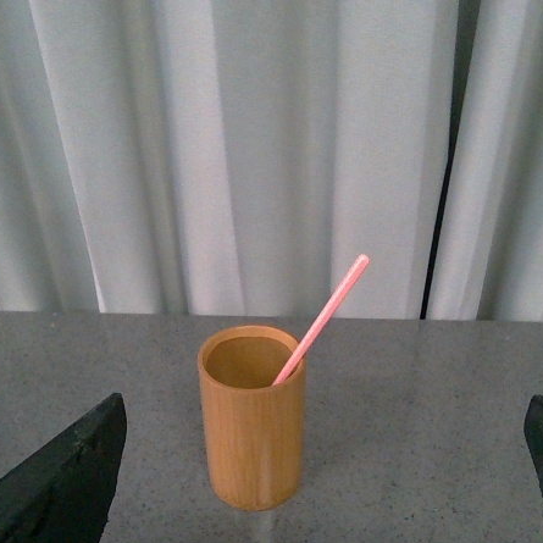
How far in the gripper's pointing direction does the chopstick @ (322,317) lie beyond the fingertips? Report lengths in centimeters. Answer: 20.8 cm
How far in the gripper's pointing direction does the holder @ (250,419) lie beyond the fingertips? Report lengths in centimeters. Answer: 17.4 cm
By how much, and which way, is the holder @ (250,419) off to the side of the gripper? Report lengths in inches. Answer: 1.1 in to the left
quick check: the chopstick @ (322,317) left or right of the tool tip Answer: Right
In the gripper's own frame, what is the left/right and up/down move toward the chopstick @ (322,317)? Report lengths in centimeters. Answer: 2.2 cm to the right and 10.9 cm down
